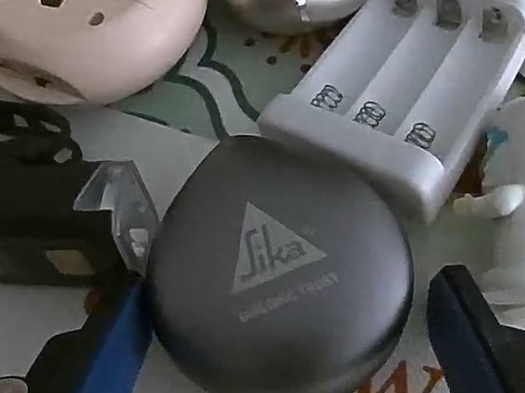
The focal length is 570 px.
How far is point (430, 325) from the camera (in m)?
0.110
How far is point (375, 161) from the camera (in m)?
0.121
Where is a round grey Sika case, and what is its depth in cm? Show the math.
Location: (281, 270)
Edge pixels: (157, 241), (404, 322)
Size in pixels = √((404 - 157)² + (322 - 241)²) = 260 px
Physical size ≈ 5.0 cm
Distance = focal length · physical size / size in pixels = 570 · 5.0 / 260 = 11.0 cm
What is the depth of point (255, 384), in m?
0.095
